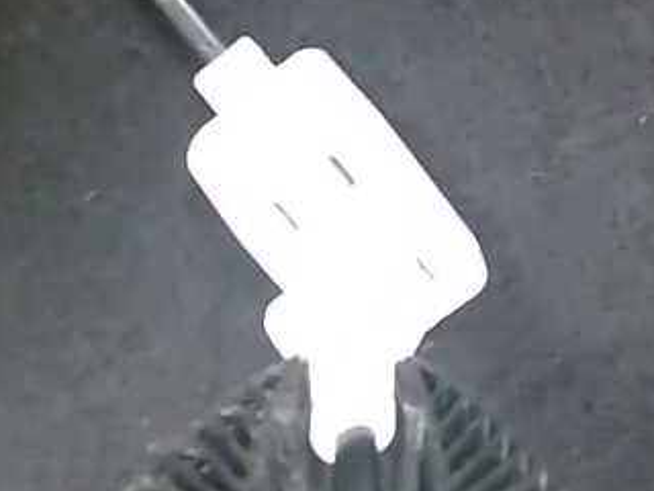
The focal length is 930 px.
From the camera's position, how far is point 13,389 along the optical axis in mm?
178

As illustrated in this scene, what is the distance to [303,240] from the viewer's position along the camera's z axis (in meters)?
0.14

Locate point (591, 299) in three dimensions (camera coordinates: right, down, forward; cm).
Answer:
(5.0, 1.0, 17.3)

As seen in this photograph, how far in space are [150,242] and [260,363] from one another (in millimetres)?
30

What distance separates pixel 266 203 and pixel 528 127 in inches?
2.03

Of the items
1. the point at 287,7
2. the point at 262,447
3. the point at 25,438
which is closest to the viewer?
the point at 262,447

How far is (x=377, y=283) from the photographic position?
14.3cm

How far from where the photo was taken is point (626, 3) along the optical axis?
158mm

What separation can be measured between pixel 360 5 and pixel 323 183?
0.04 metres

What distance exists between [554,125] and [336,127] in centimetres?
4.6

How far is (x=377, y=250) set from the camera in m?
0.14

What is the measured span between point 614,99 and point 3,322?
11.7cm

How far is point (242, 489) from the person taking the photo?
0.337ft

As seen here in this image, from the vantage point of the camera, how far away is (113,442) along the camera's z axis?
18.1cm

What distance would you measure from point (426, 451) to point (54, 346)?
0.296 ft

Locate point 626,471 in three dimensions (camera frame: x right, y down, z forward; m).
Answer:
(0.060, 0.046, 0.182)

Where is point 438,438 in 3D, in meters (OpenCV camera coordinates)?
(0.013, 0.023, 0.110)

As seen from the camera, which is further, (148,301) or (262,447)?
(148,301)

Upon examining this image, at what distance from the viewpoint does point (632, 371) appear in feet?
0.58

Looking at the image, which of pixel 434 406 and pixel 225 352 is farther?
pixel 225 352

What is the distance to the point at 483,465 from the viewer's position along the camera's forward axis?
0.10 meters

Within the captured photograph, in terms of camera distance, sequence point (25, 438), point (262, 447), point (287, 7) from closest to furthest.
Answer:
1. point (262, 447)
2. point (287, 7)
3. point (25, 438)
